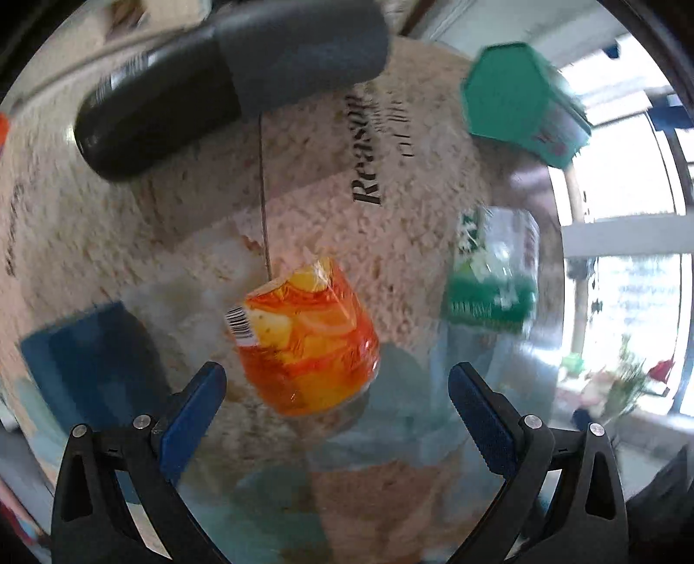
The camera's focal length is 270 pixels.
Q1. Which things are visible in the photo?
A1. The photo shows a shiny orange package, a dark cylindrical object, a dark blue box-like object, a green hexagonal object, a green and white package, a table with printed lettering, and two gripper fingers.

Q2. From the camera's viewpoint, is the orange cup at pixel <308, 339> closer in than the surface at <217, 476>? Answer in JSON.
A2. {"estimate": true}

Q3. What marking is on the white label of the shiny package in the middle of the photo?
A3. A black-and-white barcode

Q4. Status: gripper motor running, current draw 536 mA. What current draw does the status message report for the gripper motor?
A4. The status message reports a current draw of 536 mA.

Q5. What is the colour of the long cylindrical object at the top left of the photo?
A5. Black and dark grey

